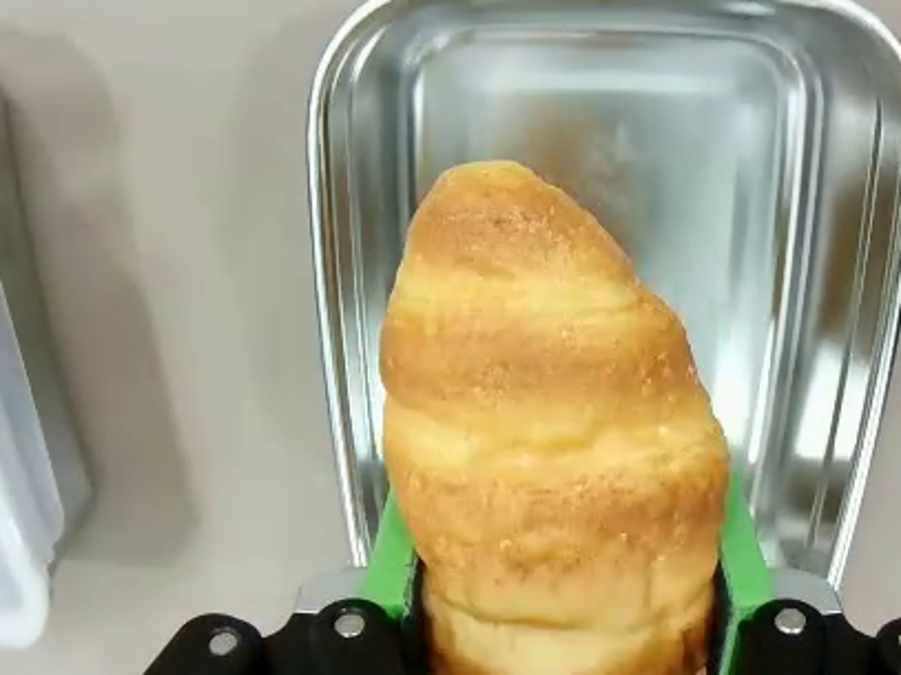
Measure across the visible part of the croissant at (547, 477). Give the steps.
True size: about 5.0 cm
Edge pixels: (396, 508), (726, 441)
Apparent size = sqrt((726 - 396)^2 + (508 - 441)^2) = 337 px
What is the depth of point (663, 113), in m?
0.21
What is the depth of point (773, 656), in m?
0.09
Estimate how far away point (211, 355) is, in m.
0.23
